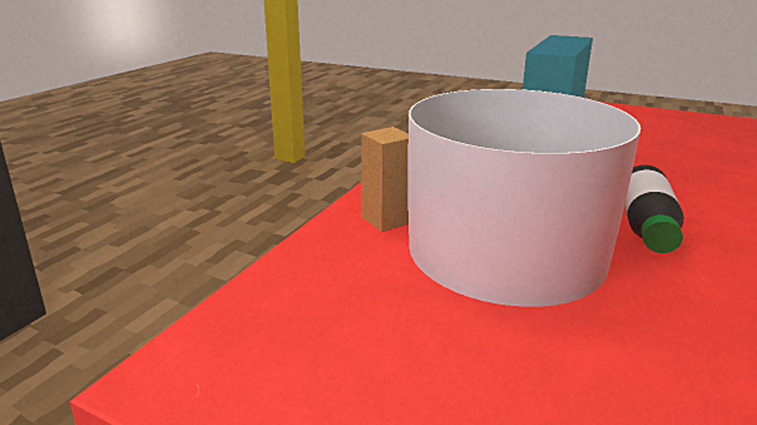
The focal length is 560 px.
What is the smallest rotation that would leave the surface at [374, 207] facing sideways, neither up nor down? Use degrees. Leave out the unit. 0
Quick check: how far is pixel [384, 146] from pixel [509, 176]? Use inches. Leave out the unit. 6
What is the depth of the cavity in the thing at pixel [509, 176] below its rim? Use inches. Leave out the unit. 5
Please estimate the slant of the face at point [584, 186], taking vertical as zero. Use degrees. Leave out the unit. 1
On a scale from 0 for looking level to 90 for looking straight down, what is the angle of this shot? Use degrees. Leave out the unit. 26
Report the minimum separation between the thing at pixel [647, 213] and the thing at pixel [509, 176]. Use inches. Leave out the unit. 1
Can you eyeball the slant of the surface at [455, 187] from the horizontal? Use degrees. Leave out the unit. 89
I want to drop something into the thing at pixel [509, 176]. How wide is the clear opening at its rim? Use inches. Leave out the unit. 7
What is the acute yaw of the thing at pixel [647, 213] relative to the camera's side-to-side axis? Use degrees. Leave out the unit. 74
